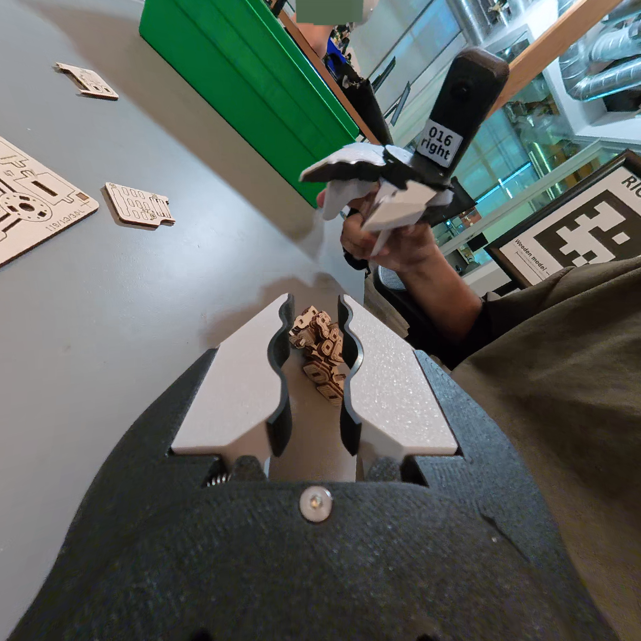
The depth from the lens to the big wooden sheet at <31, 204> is 12 cm.
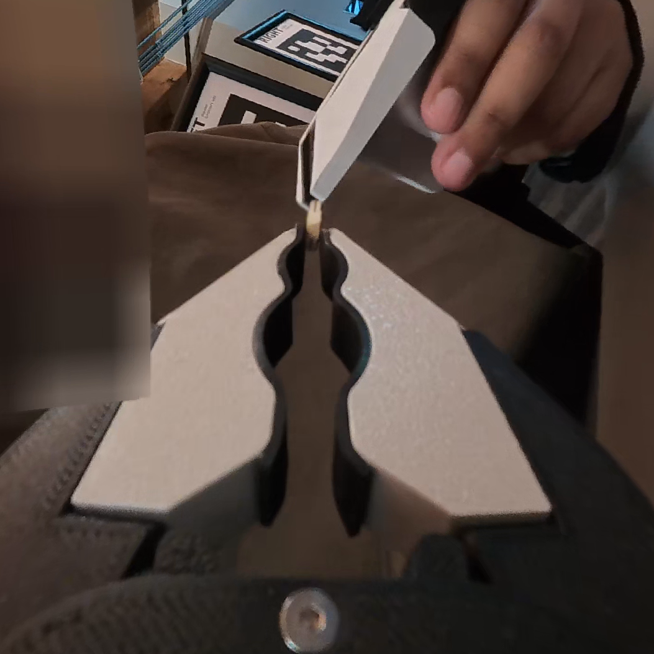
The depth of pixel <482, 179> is 30 cm.
